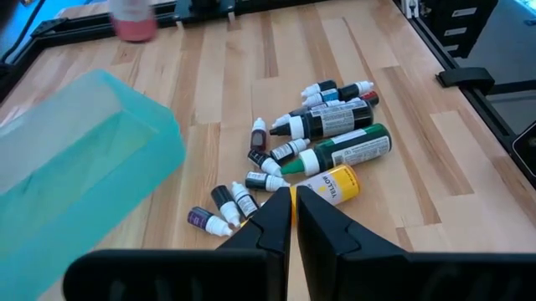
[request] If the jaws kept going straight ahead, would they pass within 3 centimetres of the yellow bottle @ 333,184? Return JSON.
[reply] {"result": false}
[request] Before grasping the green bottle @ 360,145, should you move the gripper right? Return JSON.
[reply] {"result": true}
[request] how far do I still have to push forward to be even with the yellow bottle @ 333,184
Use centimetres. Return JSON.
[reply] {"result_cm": 13.5}
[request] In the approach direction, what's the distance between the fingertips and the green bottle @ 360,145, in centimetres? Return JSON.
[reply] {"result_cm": 17.0}
